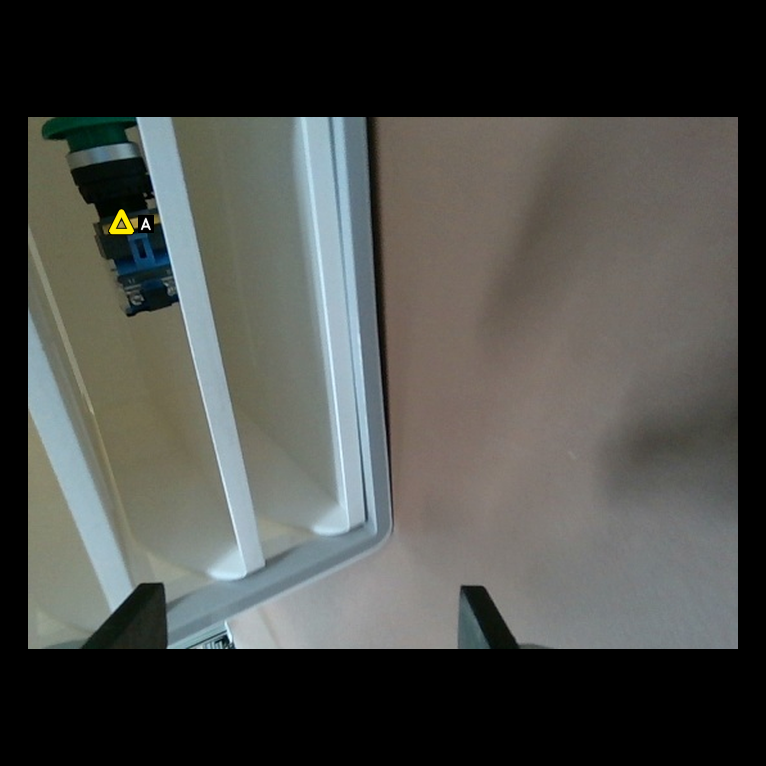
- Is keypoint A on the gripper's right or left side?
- left
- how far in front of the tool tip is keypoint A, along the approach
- approx. 4.4 cm
